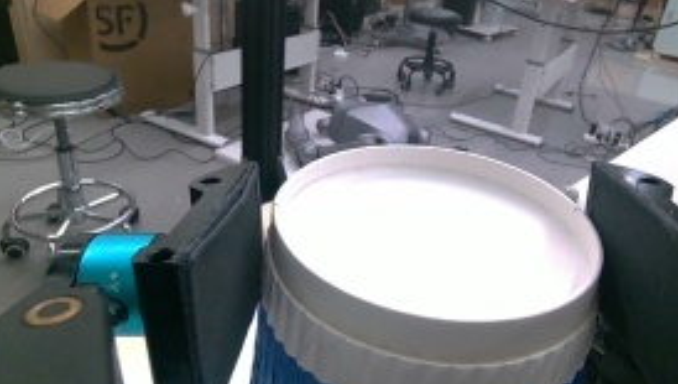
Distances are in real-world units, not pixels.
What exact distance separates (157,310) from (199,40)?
2.230 metres

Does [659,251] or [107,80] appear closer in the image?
[659,251]

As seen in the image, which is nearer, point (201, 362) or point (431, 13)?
point (201, 362)

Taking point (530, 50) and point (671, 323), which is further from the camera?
point (530, 50)

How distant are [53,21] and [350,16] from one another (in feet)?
7.438

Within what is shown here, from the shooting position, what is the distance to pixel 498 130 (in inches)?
107.53

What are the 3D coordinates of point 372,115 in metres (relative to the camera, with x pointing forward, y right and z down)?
(2.076, 0.133, -0.296)

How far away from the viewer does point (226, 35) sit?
226.3 centimetres

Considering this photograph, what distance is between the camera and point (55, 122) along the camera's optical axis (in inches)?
57.61

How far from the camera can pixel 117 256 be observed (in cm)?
8.4

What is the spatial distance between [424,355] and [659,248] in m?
0.040

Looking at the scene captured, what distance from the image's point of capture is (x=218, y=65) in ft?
7.218

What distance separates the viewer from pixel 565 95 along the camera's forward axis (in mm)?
3299

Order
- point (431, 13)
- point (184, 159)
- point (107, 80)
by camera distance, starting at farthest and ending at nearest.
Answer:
point (431, 13) > point (184, 159) > point (107, 80)

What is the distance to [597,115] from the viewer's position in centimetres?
299.0

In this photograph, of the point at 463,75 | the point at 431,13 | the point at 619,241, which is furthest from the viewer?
the point at 463,75

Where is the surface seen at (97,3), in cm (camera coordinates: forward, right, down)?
(226.2, -98.0, -76.8)

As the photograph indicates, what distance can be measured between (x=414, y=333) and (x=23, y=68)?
162.7 cm

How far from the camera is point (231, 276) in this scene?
0.085m

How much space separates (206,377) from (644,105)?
3590 millimetres

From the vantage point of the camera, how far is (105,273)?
8.3 centimetres

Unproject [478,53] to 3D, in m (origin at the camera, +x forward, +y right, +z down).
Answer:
(3.988, 1.058, -1.044)

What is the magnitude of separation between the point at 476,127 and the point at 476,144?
246 millimetres
